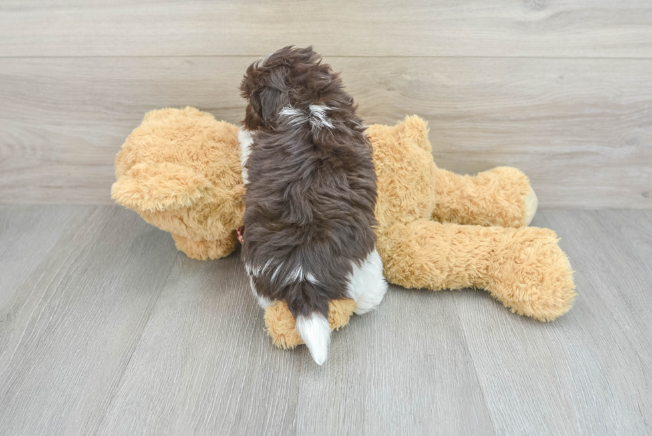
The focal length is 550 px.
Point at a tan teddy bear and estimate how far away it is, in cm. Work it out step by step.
Position in the image: (407, 214)
Opposite edges: (118, 164), (567, 260)
Apparent span = sqrt((567 - 118)^2 + (260 - 164)^2) = 459 px
Actual span ≈ 45.3 cm
Distance from the camera = focal length * actual span / apparent span = 550 * 45.3 / 459 = 54.3 cm
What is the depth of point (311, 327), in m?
0.447
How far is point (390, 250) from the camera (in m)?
0.542
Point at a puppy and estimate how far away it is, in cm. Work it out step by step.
Position in the image: (308, 193)
Opposite edges: (289, 46), (324, 361)
Apparent span = sqrt((324 - 289)^2 + (361 - 46)^2) = 317 px
Actual span ≈ 26.9 cm
Distance from the camera = focal length * actual span / apparent span = 550 * 26.9 / 317 = 46.7 cm
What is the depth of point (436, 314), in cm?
52.4
